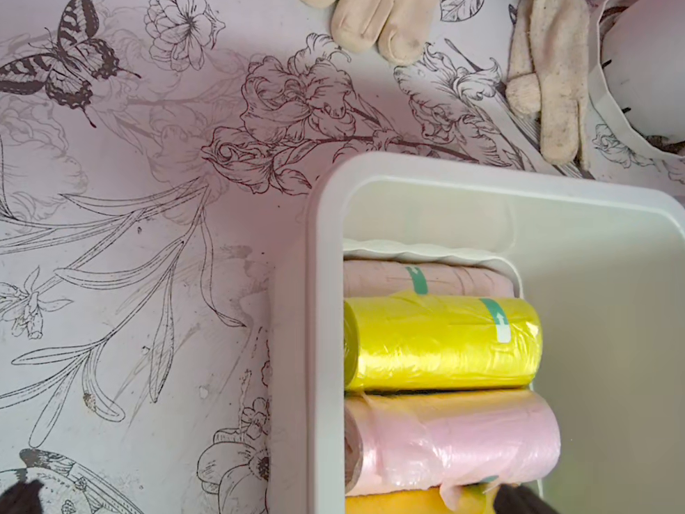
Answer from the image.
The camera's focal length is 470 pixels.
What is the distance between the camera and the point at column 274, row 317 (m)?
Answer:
Maybe 0.296 m.
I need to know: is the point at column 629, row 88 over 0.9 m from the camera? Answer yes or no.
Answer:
no
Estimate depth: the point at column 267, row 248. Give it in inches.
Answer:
The point at column 267, row 248 sits about 12.4 in away.
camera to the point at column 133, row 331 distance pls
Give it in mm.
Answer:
Its depth is about 272 mm.
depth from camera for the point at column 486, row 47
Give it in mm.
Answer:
426 mm or so.
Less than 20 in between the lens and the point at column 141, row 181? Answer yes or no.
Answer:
yes
